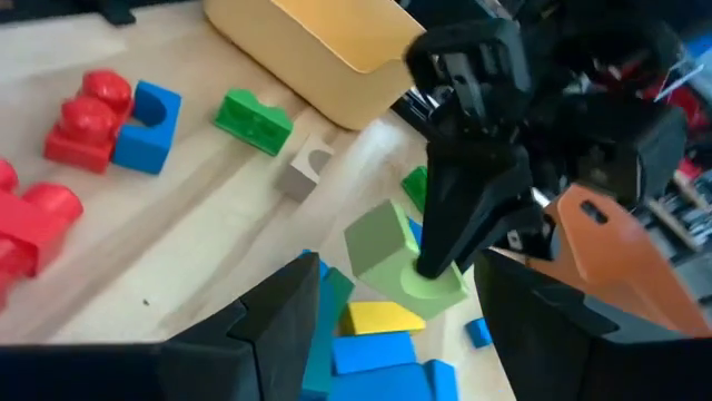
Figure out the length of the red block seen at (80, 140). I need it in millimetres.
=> 65 mm
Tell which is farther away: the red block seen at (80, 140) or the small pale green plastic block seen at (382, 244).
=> The red block
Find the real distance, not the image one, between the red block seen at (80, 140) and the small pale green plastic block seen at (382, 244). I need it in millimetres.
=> 192 mm
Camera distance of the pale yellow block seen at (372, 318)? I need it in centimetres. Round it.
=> 27 cm
